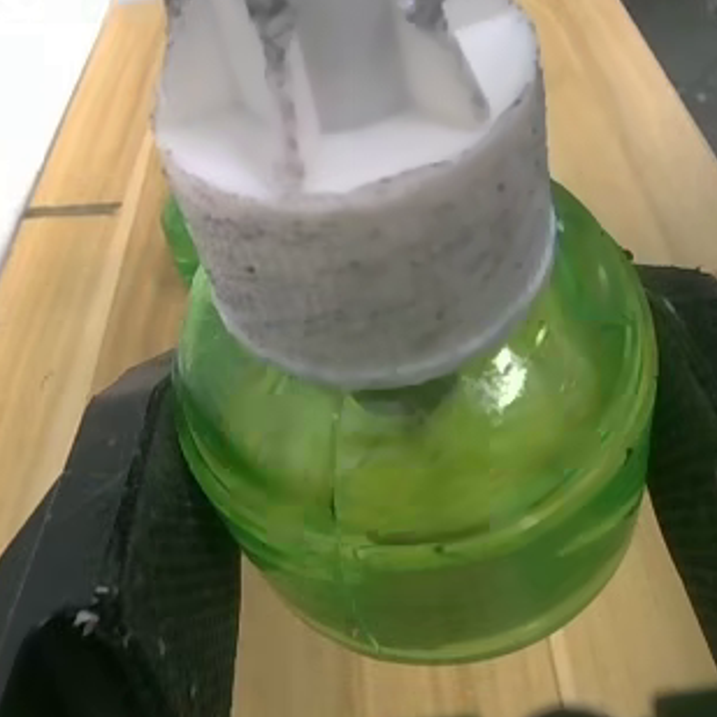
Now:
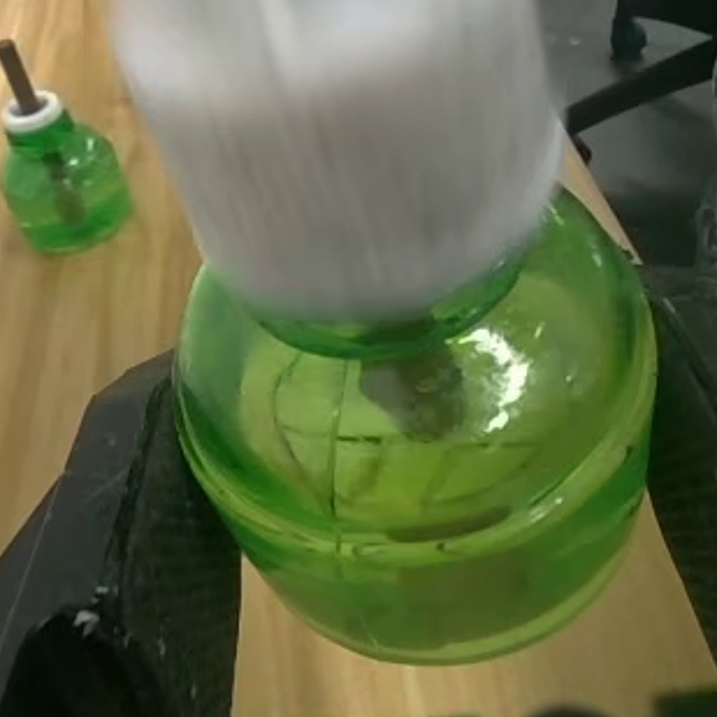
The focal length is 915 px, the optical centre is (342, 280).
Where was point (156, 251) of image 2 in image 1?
hidden
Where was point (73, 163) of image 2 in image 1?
hidden
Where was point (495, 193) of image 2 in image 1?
moved
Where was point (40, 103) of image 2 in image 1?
hidden
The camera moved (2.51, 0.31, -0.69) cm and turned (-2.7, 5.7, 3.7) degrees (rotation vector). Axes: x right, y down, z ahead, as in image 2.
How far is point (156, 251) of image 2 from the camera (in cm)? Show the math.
Same point in image 1: hidden, so can't triangulate
Estimated depth ≈ 35.7 cm
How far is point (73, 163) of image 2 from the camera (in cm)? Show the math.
Same point in image 1: hidden, so can't triangulate
Estimated depth ≈ 33.2 cm
